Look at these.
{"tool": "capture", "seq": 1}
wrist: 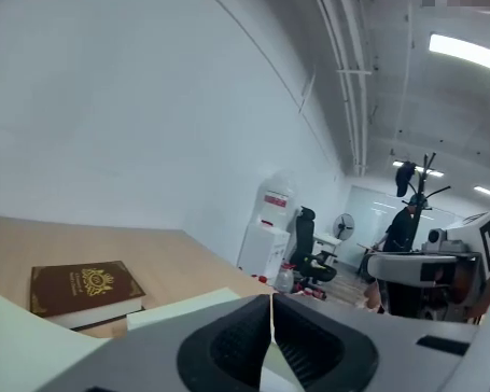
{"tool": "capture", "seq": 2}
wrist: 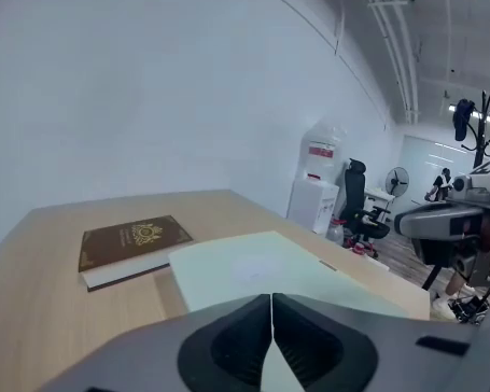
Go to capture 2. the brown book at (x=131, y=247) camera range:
11 in.
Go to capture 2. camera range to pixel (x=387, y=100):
88 in.
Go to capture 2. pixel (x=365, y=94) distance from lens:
66 in.
